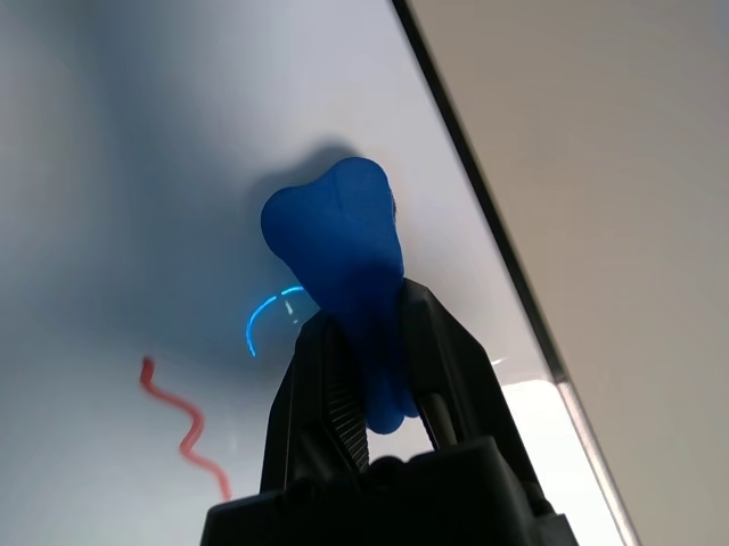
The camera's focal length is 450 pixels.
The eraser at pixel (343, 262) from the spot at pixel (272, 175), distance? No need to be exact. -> That's roughly 4 centimeters.
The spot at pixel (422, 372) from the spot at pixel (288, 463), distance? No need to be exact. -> That's roughly 3 centimeters.
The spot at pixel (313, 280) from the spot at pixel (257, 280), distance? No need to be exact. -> That's roughly 3 centimeters.
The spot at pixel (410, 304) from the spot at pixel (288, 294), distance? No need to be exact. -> That's roughly 5 centimeters.
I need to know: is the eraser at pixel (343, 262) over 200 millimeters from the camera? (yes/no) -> No
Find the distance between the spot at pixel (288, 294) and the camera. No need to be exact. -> It's about 15 centimeters away.
